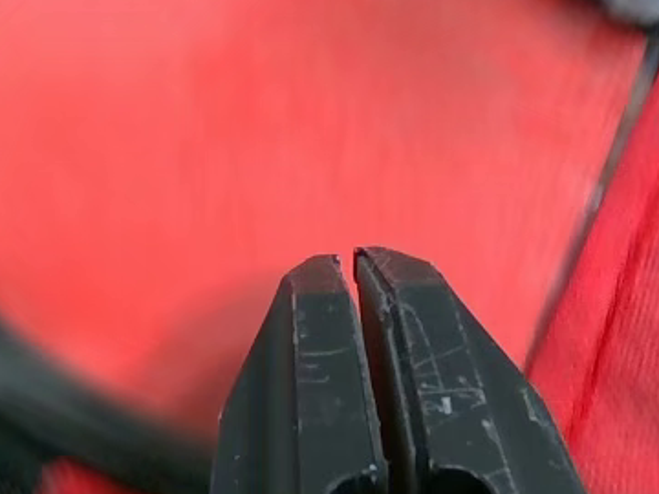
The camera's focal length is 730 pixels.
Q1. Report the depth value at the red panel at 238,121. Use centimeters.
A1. 13.4 cm.

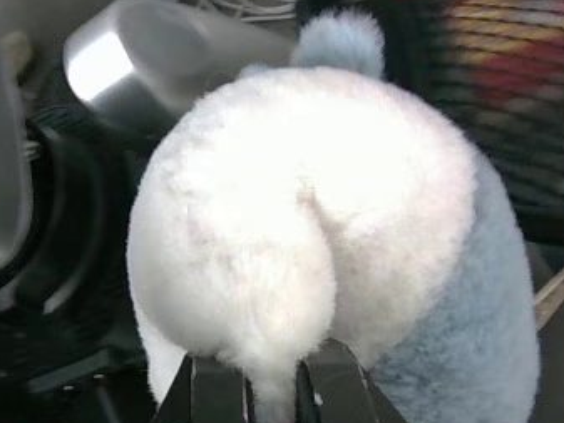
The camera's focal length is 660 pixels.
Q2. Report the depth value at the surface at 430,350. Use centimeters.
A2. 10.4 cm.

